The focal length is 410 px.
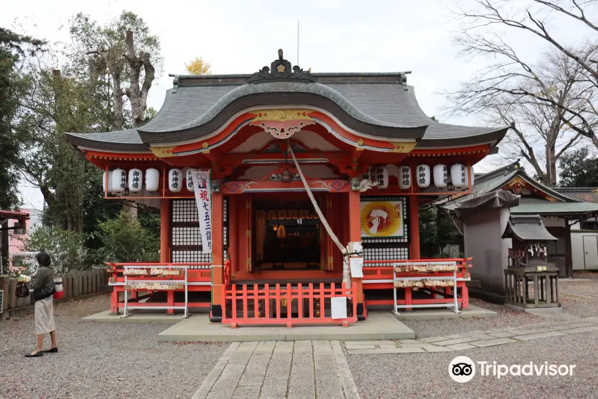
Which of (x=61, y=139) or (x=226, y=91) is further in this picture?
(x=61, y=139)

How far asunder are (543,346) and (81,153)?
9451 mm

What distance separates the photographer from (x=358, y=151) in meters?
7.01

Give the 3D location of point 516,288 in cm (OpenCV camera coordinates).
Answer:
(481, 198, 897)

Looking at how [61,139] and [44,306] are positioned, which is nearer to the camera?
[44,306]

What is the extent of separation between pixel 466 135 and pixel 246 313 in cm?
550

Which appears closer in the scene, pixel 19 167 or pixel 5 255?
pixel 5 255

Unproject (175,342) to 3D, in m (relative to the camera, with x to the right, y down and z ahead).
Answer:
(-1.97, 2.27, 6.46)

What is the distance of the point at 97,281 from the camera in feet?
42.1

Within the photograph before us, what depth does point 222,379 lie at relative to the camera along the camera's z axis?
4488 mm

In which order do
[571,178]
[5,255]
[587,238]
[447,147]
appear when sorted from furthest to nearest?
1. [571,178]
2. [587,238]
3. [5,255]
4. [447,147]

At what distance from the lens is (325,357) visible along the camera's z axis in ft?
17.5

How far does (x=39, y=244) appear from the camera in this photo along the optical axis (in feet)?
40.9

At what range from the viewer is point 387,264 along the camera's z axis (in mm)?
8711

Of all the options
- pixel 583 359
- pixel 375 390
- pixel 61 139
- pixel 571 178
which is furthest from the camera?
pixel 571 178

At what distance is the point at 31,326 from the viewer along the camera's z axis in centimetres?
798

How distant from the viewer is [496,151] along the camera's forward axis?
8.94 m

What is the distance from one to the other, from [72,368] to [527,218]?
9007mm

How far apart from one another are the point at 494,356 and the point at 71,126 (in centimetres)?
1677

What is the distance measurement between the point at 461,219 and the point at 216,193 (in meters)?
7.98

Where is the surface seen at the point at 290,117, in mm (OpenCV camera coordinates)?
(-136, -1348, 6664)

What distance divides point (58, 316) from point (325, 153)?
7.01 m

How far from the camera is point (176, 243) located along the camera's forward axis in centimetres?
950
